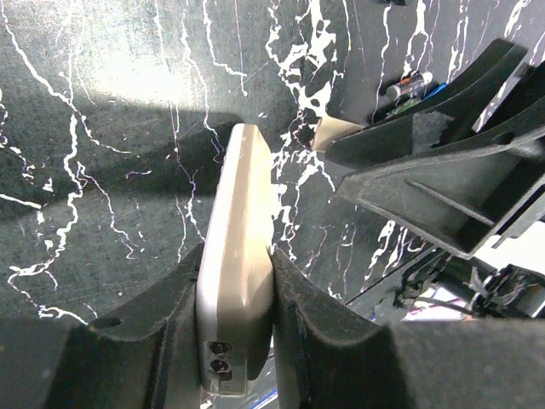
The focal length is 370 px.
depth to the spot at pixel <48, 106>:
13.8 centimeters
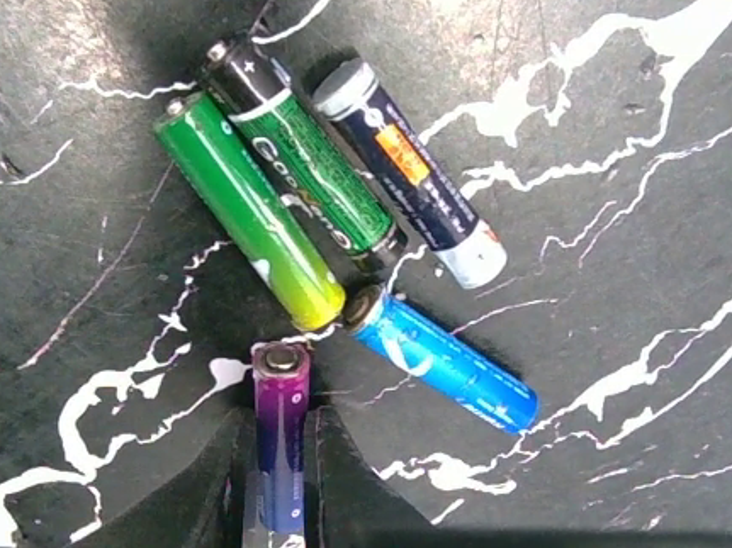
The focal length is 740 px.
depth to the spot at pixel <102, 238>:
12.5 centimeters
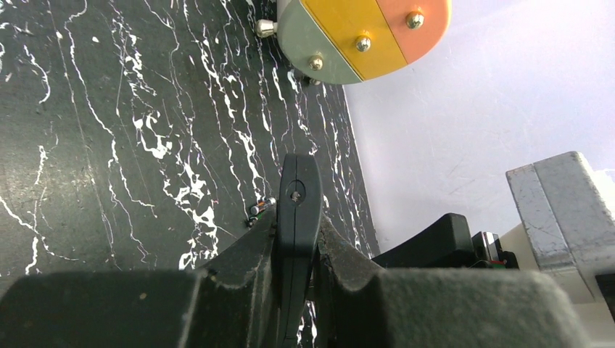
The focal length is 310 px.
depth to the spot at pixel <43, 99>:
21.8 centimeters
